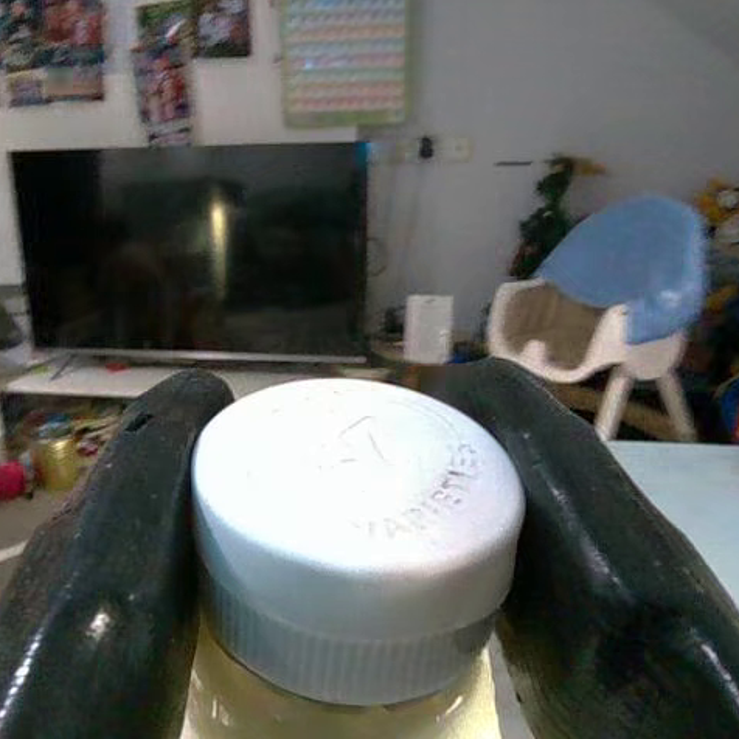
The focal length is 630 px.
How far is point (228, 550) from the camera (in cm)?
6.0
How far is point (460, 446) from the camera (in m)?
0.072
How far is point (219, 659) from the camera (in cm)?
6.9
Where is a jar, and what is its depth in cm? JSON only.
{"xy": [351, 568], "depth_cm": 5.9}
